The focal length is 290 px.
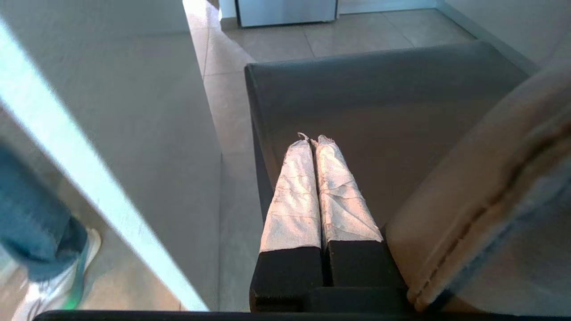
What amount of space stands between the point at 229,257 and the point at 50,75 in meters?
0.721

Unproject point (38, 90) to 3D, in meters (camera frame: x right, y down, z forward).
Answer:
(-0.186, -0.055, 0.211)

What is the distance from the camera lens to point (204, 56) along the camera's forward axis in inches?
64.54

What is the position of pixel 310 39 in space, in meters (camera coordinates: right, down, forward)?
(0.148, -0.786, 1.807)

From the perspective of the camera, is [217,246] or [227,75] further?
[227,75]

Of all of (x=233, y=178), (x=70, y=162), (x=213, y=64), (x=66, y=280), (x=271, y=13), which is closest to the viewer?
(x=70, y=162)

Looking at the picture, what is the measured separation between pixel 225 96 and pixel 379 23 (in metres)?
1.258

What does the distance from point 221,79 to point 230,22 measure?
639 millimetres

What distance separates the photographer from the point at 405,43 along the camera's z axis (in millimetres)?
1771

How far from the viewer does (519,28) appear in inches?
53.80

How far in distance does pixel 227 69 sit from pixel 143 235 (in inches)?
52.82

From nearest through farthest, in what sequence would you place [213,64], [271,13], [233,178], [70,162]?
[70,162] → [233,178] → [213,64] → [271,13]

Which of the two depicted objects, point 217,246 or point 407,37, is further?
point 407,37

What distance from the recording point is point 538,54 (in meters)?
1.292

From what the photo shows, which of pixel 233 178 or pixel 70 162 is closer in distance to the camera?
pixel 70 162

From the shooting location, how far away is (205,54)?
1.662 metres

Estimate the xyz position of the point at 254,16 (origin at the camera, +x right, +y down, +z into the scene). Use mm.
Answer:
(-213, -967, 1871)

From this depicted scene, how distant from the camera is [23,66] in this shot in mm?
197

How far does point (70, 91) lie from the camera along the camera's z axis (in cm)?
24.0

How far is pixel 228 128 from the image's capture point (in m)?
1.243

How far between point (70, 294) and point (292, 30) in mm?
1784

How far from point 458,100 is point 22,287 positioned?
1.122 metres

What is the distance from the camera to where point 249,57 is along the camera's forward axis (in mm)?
1642
